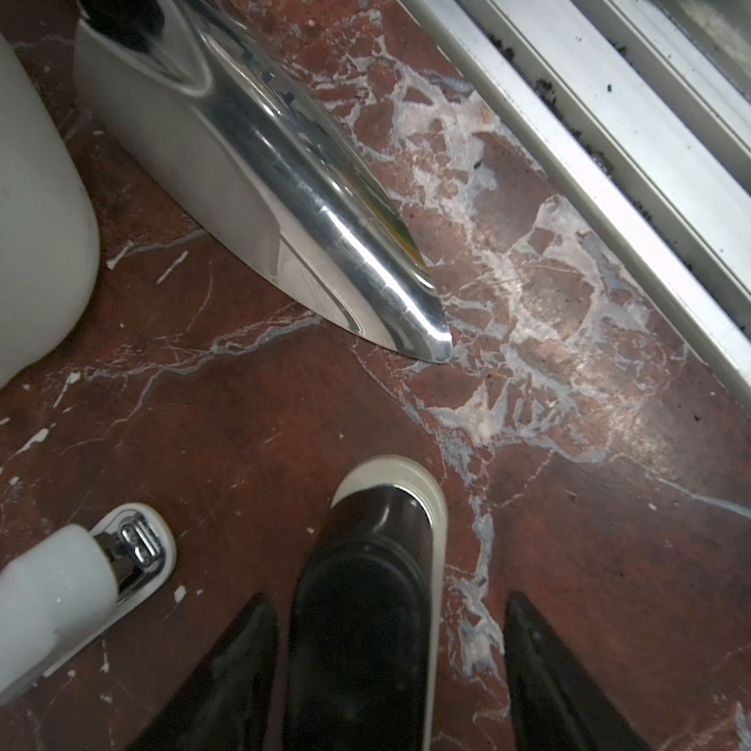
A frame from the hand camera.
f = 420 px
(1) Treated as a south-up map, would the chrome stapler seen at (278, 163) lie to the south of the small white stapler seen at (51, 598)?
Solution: yes
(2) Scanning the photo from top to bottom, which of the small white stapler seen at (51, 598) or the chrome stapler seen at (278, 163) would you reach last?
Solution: the small white stapler
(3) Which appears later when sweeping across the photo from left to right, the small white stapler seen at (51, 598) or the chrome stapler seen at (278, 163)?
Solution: the chrome stapler
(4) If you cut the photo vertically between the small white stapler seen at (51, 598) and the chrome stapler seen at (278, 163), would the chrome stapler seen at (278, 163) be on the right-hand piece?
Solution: yes
